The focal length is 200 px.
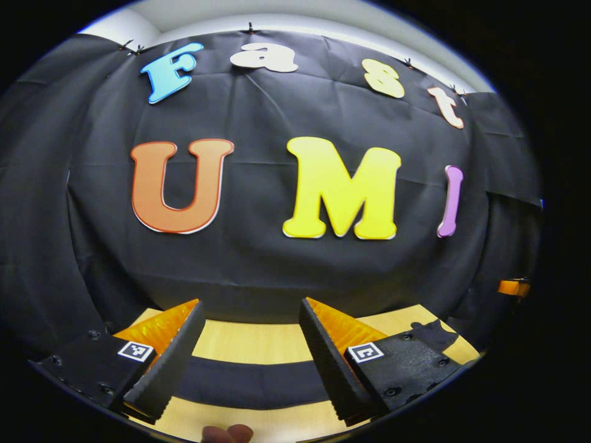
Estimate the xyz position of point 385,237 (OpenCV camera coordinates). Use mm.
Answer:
(280, 52, 562)

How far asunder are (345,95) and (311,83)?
121 millimetres

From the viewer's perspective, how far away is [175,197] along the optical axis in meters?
0.447

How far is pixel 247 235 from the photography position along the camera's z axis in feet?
1.609

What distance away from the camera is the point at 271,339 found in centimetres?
51.3

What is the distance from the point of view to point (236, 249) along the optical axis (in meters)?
0.487

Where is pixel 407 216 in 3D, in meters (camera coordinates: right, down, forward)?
(0.372, -0.020, 0.572)

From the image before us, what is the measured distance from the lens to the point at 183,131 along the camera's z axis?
444 mm

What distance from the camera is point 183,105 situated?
44.1 cm

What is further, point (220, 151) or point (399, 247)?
point (399, 247)

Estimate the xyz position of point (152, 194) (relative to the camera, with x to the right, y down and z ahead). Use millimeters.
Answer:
(-380, -88, 424)

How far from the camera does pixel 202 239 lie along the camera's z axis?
0.466 m

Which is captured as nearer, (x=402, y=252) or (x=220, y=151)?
(x=220, y=151)

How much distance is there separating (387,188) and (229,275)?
536mm

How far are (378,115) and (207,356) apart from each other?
0.990 metres

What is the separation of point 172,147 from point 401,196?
70.1 cm

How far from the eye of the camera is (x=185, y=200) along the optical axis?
45.4 cm

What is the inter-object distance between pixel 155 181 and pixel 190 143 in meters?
0.155

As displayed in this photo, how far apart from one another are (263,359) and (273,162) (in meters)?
0.619

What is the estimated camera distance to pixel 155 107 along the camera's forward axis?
1.387ft
